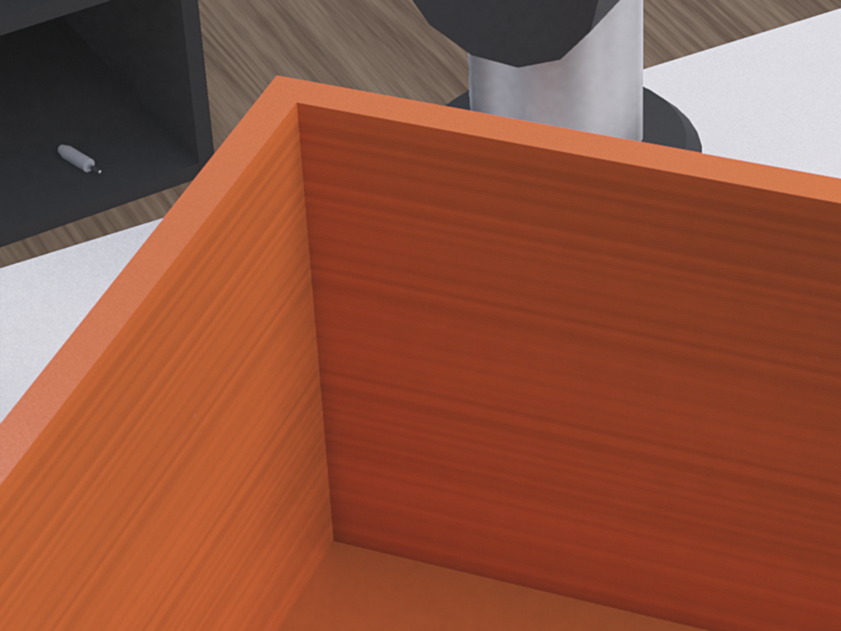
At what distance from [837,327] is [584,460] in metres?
0.071

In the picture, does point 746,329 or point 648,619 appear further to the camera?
point 648,619

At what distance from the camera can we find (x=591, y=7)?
63.5 cm

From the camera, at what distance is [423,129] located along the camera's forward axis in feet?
1.825

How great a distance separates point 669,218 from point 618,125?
13.8 cm

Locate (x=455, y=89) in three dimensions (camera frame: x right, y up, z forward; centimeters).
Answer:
(2.7, 17.2, 215.5)

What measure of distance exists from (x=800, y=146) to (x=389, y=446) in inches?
7.70

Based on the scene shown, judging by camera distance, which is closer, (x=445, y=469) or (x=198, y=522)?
(x=198, y=522)

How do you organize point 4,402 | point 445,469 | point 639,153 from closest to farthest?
point 639,153
point 445,469
point 4,402

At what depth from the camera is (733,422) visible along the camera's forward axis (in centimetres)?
57.0

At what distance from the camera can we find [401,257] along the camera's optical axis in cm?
57.8

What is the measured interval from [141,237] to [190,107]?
131.4 cm

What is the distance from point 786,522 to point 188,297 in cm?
13.6

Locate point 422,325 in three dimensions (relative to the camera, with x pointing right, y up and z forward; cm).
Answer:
(0.0, -0.2, 58.7)

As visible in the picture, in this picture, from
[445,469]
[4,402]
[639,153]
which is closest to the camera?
[639,153]

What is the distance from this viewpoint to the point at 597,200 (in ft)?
1.805

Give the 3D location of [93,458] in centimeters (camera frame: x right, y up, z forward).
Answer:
(-5.9, -2.6, 50.8)

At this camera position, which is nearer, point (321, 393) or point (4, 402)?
point (321, 393)

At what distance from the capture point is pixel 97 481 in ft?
1.676

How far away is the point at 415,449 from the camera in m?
0.609

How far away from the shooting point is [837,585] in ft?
1.921

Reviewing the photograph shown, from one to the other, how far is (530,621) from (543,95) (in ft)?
0.432

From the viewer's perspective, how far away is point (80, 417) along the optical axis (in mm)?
499
